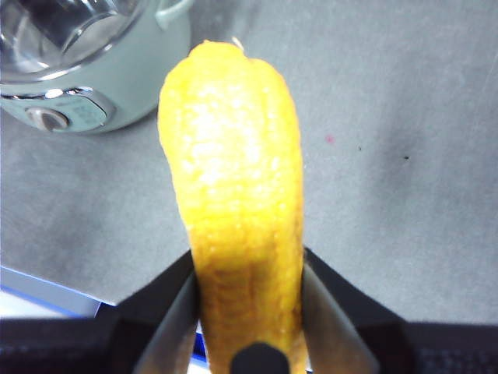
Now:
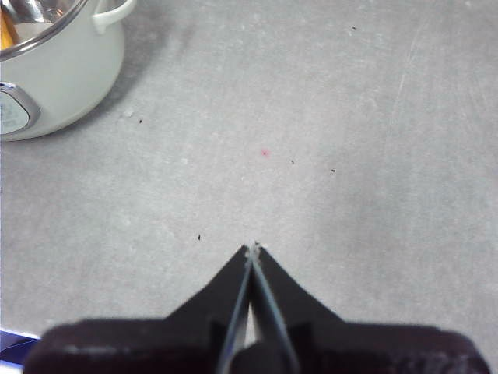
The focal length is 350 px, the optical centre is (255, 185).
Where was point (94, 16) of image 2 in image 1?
[157, 14]
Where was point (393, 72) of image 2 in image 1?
[487, 39]
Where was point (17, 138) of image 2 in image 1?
[99, 132]
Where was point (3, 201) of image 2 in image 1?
[91, 187]
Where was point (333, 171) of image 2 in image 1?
[406, 158]
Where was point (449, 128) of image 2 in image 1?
out of view
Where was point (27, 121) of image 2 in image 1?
[105, 118]
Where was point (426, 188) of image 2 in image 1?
out of view
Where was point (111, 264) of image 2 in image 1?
[182, 247]
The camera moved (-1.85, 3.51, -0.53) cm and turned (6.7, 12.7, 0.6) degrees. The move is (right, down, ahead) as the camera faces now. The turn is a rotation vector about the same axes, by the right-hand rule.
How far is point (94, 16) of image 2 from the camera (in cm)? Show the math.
In image 1: (157, 14)
Lens distortion: small
Corrected for the turn = (157, 14) rotated by (-6.7, -12.7, -0.6) degrees = (72, 51)
Parallax in y = 51 − 16 = 35 px
Pixels from centre = 51 − 185 = -134 px
Depth = (focal length × move down − pixels from centre × move ahead) ÷ parallax = (350 × 3.51 − (-134) × (-0.53)) ÷ 35 = (1228.5 − 71.02) ÷ 35 = 1157.48 ÷ 35 = 33.1 cm
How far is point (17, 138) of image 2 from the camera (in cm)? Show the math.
In image 1: (99, 132)
Lens distortion: small
Corrected for the turn = (99, 132) rotated by (-6.7, -12.7, -0.6) degrees = (-4, 171)
Parallax in y = 171 − 138 = 33 px
Pixels from centre = 171 − 185 = -14 px
Depth = (focal length × move down − pixels from centre × move ahead) ÷ parallax = (350 × 3.51 − (-14) × (-0.53)) ÷ 33 = (1228.5 − 7.42) ÷ 33 = 1221.08 ÷ 33 = 37.0 cm
